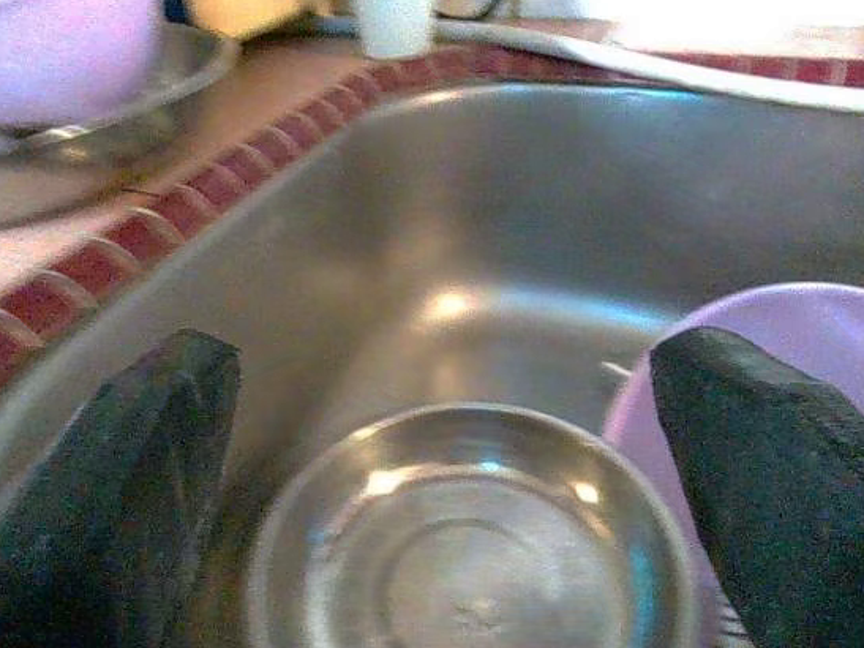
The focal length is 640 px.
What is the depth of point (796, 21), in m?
0.333
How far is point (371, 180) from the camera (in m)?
0.314
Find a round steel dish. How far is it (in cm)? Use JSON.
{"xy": [469, 574], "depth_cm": 26.4}
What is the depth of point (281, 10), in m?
0.335
